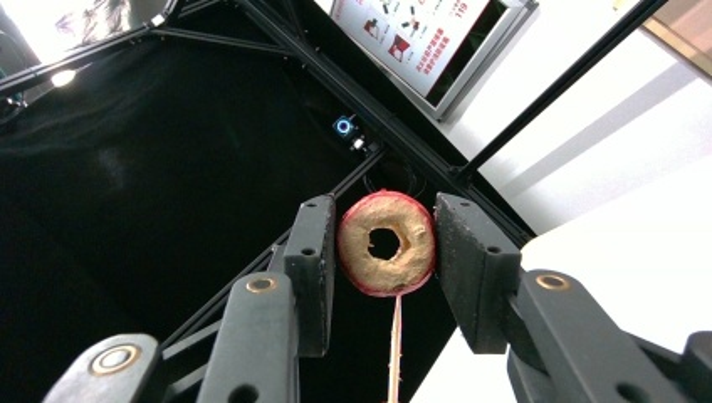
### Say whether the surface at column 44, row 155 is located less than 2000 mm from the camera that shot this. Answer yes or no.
yes

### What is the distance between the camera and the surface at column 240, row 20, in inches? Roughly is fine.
The surface at column 240, row 20 appears at a camera distance of 60 in.

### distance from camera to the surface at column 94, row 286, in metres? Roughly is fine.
The surface at column 94, row 286 is at a depth of 1.08 m.

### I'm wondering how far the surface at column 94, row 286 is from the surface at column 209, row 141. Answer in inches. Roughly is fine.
As the crow flies, the surface at column 209, row 141 to the surface at column 94, row 286 is 23 in.

